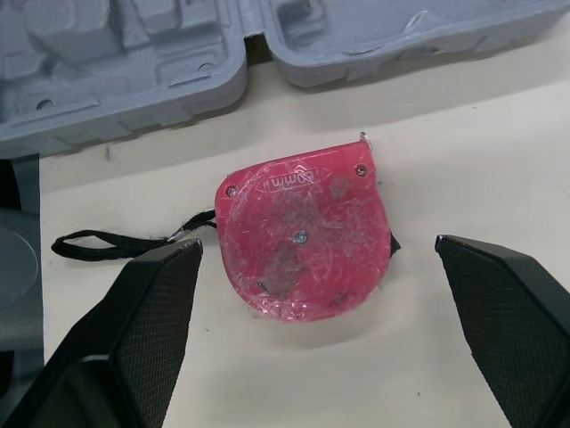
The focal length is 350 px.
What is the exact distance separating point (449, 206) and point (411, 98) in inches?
1.78

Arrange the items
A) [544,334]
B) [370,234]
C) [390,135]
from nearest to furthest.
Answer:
1. [544,334]
2. [370,234]
3. [390,135]

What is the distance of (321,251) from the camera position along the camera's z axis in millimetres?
115

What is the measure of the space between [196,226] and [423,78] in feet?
0.350

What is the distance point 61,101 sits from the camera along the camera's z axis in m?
0.143

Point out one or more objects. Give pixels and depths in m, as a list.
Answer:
- tape measure (303, 235): 0.117 m

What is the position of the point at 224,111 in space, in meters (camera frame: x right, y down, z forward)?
(-0.026, -0.043, 0.146)

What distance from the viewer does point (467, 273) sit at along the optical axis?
0.087 meters

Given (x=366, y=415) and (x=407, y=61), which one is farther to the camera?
(x=407, y=61)

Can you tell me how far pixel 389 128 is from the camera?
13.8 cm

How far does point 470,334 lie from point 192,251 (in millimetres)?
74

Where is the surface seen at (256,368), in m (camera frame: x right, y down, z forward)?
(-0.011, 0.053, 0.122)

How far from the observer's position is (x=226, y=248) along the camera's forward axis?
0.391 ft

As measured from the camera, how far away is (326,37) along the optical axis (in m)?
0.140

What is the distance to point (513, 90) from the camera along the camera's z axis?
0.447 feet

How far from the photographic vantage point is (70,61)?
144 millimetres

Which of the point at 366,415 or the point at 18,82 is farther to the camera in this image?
the point at 18,82

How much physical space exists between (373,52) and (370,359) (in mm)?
105
